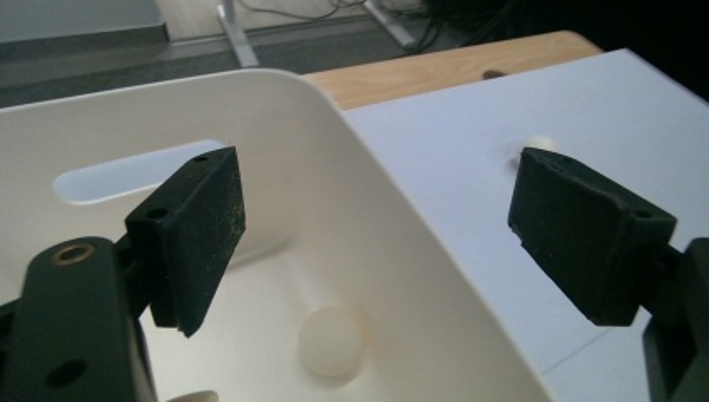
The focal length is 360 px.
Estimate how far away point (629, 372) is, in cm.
26.5
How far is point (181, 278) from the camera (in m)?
0.074
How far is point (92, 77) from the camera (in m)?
1.388
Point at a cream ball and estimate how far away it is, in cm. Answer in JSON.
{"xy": [331, 342], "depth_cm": 24.6}
